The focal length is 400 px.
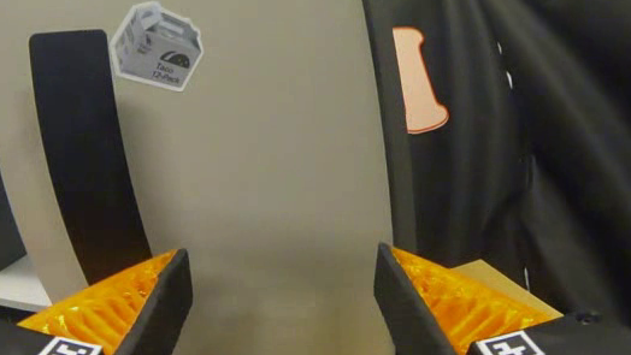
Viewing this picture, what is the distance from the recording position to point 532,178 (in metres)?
1.026

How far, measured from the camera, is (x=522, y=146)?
3.366 feet

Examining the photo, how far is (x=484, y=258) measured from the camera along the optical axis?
1128mm

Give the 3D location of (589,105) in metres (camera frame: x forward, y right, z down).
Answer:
(0.730, 0.650, -0.145)

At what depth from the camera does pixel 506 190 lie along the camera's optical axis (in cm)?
106.4

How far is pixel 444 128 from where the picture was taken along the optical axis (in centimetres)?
100.8

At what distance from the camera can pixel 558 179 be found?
0.931 metres

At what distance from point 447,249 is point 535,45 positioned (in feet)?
2.254

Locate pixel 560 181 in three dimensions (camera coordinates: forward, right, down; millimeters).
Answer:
(920, 675, 52)

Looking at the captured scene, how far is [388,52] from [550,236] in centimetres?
100.6

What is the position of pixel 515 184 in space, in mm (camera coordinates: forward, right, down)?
(1060, 602, 54)

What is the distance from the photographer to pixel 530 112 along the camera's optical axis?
0.943 metres

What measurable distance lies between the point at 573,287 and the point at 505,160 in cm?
49.7

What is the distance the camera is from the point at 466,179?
1.045 m

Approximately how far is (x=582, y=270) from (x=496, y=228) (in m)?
0.326

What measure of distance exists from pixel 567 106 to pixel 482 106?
0.266 meters

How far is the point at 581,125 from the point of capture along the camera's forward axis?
0.766 metres
